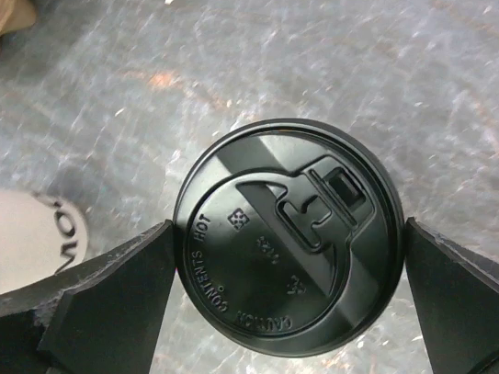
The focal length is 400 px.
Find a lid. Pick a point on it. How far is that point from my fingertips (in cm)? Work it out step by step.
Where the fingertips would meet: at (289, 230), depth: about 15.0 cm
Lid: at (289, 214), depth: about 13.9 cm
Ahead = object depth - fingertip depth = 13.9 - 15.0 = -1.1 cm
Right of the fingertips: about 0.0 cm
Down from the fingertips: about -0.7 cm
Total distance = sqrt(ahead^2 + right^2 + down^2) = sqrt((-1.1)^2 + 0.0^2 + (-0.7)^2) = 1.3 cm
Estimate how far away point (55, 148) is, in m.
0.282
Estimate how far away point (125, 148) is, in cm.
27.5
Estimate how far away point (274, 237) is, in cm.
13.9
